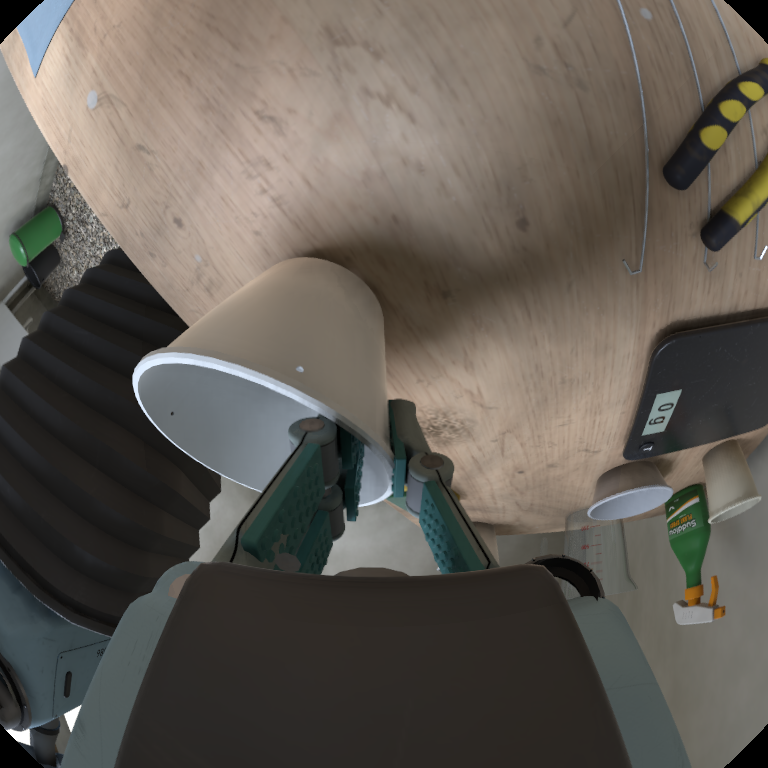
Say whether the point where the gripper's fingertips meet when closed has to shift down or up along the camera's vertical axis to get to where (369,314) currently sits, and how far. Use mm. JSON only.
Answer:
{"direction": "up", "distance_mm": 53}

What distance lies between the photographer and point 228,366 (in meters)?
0.07

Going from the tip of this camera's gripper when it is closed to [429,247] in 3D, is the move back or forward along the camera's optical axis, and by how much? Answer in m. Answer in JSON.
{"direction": "forward", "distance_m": 0.018}

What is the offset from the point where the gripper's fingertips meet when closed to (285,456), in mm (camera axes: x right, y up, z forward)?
(-55, -22, 44)

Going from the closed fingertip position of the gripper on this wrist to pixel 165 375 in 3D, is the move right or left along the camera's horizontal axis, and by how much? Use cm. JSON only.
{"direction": "left", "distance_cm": 9.5}

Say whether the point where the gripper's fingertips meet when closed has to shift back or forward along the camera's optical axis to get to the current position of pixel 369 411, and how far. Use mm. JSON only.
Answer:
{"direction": "back", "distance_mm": 30}

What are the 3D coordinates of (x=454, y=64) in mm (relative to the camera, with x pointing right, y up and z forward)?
(29, 130, 75)

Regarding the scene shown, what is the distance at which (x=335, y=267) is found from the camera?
142 mm

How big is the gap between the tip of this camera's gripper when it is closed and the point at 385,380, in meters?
0.02

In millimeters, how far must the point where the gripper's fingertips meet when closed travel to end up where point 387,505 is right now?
3126

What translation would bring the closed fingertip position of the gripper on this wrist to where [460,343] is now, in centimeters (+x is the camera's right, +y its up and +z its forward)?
(5.4, 4.8, 6.6)

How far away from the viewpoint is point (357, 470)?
117 mm

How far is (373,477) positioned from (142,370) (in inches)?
4.29

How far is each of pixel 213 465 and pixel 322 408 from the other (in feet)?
0.38

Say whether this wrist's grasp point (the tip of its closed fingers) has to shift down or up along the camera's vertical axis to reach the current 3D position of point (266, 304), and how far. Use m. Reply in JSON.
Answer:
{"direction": "up", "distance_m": 0.050}

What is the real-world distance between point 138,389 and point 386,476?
109 mm

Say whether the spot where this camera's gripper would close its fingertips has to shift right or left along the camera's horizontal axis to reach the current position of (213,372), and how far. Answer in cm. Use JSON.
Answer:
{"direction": "left", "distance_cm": 9.1}

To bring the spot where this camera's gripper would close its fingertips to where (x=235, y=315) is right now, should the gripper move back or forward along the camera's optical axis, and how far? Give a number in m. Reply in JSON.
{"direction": "back", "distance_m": 0.036}

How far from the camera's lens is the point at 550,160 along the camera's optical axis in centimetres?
9.8

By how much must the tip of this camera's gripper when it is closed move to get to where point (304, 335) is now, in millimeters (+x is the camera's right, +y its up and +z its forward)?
(-22, 37, -34)
